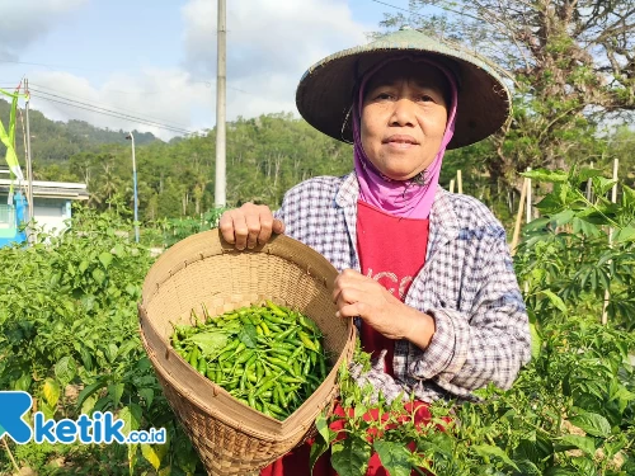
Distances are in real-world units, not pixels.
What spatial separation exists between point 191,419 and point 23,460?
9.03 feet

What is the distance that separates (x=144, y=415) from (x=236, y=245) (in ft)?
1.96

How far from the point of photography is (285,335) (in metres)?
1.50

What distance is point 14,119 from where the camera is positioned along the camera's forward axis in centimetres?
409

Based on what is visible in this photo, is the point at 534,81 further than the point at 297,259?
Yes

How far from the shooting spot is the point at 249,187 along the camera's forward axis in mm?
56146

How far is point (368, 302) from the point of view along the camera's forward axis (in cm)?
123

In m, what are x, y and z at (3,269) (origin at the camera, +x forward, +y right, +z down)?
(3.25, -1.68, 0.17)

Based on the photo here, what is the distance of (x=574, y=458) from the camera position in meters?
1.11

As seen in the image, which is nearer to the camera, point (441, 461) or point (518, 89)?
point (441, 461)

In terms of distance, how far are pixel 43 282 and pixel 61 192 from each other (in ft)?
85.8

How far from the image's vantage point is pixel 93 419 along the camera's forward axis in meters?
2.00

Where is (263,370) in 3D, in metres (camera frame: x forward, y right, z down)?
(1.39, -0.12, 0.30)

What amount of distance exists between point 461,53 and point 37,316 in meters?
1.85

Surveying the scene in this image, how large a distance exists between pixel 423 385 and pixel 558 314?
39.5 inches

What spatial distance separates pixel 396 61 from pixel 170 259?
0.78 meters

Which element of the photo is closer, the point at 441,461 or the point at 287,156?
the point at 441,461

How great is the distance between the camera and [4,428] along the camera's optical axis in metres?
2.96

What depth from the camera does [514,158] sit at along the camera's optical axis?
37.7ft

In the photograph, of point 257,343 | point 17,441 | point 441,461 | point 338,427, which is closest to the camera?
point 441,461

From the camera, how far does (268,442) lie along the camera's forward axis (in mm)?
1088

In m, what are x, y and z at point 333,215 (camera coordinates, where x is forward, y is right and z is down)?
(1.69, 0.04, -0.06)

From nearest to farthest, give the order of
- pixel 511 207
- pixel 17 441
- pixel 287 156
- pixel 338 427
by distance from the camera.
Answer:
pixel 338 427, pixel 17 441, pixel 511 207, pixel 287 156
